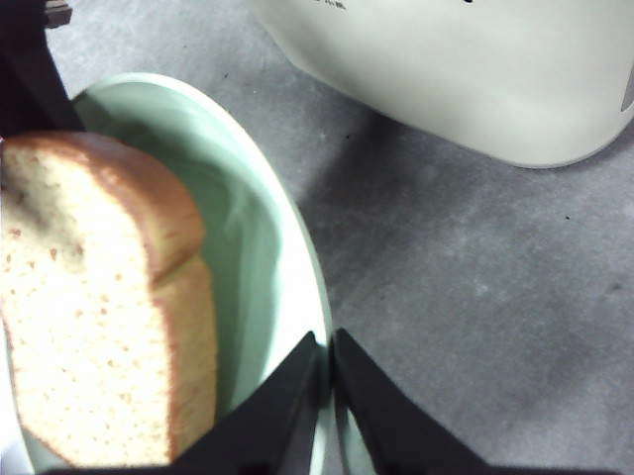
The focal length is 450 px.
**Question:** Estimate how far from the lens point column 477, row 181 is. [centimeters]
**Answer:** Approx. 27.5 cm

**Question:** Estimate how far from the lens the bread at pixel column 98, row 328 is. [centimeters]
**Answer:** Approx. 12.7 cm

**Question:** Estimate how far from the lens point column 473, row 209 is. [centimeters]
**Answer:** Approx. 27.1 cm

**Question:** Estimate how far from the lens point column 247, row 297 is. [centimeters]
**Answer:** Approx. 13.4 cm

